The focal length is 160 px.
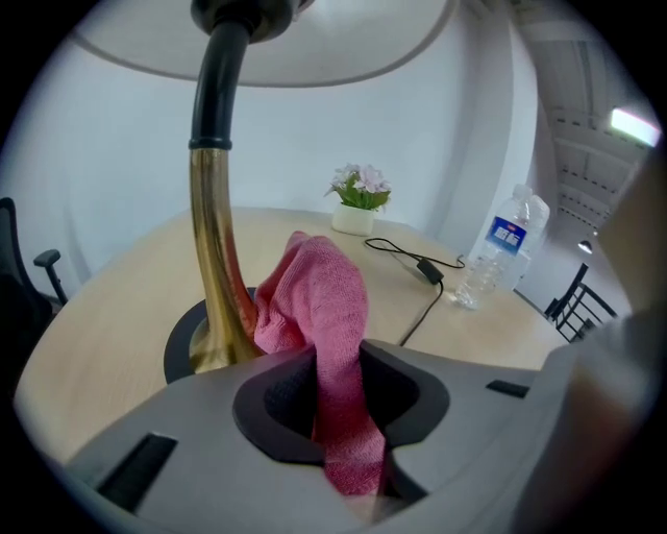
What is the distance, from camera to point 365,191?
1.244 feet

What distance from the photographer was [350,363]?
3.16 inches

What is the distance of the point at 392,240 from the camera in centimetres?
49.3

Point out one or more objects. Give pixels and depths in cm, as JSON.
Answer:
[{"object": "brass stem", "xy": [214, 261], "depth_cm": 8.0}, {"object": "pink cloth", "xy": [319, 296], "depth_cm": 9.4}]

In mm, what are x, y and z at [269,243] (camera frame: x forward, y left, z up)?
(319, 143, 39)

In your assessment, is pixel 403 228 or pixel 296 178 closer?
pixel 296 178

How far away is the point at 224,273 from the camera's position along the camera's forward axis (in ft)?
0.283

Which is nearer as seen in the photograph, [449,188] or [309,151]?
[309,151]

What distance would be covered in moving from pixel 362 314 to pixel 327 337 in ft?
0.080

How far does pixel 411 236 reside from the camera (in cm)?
59.0

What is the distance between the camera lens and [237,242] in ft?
0.973

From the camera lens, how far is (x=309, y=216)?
56.4 cm

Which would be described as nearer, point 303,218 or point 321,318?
point 321,318

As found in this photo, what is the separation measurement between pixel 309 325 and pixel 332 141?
674mm

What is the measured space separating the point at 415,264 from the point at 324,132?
0.578 meters

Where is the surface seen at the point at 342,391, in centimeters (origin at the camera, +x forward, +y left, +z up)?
(7.6, -0.4, -7.6)

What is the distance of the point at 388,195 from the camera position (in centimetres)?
43.2

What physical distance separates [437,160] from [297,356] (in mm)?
1023
